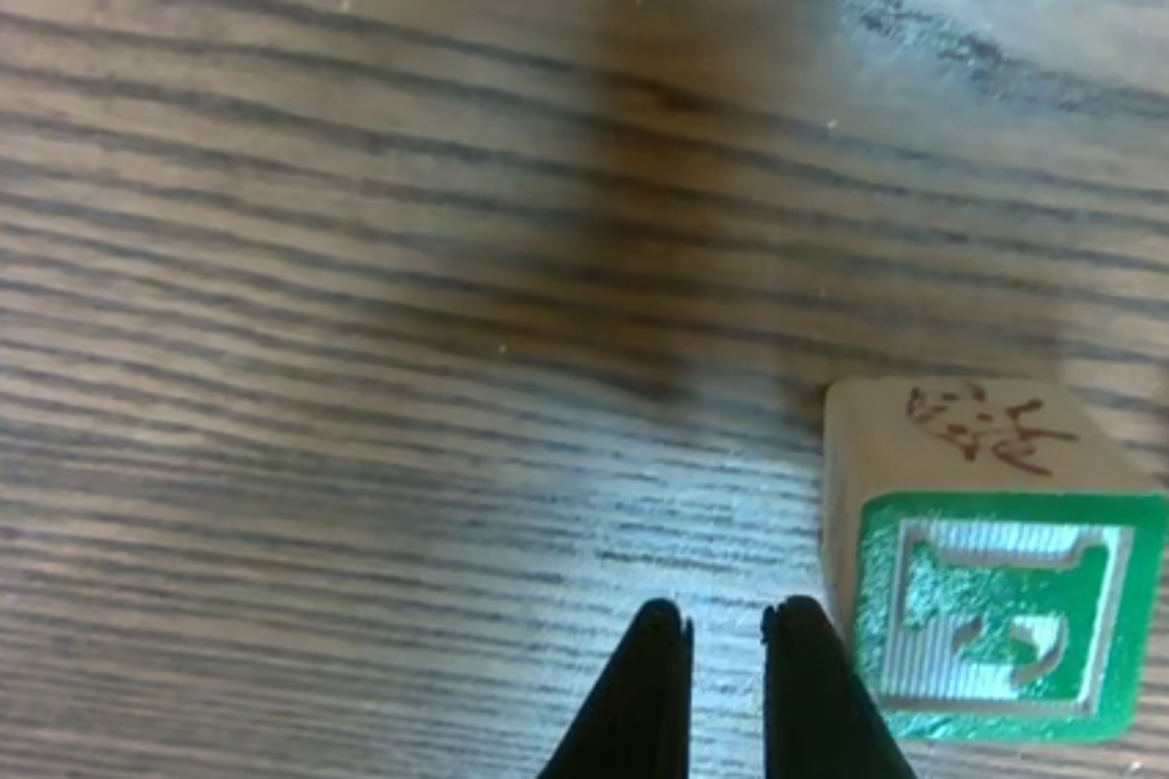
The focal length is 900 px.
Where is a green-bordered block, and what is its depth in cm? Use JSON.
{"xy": [997, 522], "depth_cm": 8.6}
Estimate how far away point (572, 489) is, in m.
0.118
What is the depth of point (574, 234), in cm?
10.7
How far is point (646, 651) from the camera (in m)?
0.080
